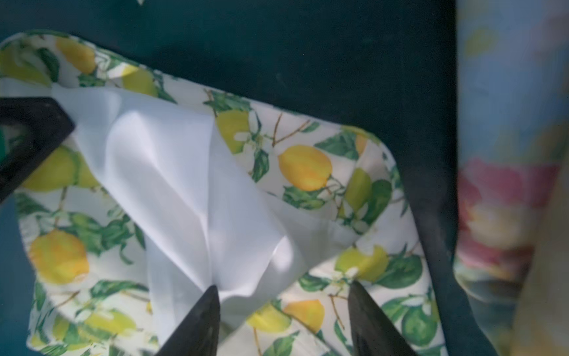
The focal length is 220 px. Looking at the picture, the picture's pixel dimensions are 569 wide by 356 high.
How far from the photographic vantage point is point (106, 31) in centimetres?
10.4

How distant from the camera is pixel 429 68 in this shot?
0.079m

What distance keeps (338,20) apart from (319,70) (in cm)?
1.6

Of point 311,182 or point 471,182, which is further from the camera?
point 311,182

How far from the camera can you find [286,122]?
9.7 centimetres

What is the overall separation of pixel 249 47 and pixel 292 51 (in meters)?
0.018

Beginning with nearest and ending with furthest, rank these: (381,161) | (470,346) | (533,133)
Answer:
1. (533,133)
2. (381,161)
3. (470,346)

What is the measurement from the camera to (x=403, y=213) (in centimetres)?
9.2

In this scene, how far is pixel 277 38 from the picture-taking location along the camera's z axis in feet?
0.285

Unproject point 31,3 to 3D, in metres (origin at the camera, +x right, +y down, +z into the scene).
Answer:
(-0.129, -0.083, 0.108)

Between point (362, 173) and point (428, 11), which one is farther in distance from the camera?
point (362, 173)

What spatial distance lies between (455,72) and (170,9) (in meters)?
0.113

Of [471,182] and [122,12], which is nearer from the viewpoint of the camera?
[471,182]

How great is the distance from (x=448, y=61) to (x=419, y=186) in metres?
0.044

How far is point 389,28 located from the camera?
0.254 feet

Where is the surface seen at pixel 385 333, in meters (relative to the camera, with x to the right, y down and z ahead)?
(0.032, 0.046, 0.071)

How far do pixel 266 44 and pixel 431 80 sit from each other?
0.205 feet

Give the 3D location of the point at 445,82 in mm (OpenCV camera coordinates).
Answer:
(56, -31, 79)

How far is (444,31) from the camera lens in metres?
0.074

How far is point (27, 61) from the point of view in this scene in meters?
0.111

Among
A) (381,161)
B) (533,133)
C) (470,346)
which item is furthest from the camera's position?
(470,346)

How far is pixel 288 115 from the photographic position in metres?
0.096

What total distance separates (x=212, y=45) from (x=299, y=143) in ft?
0.177
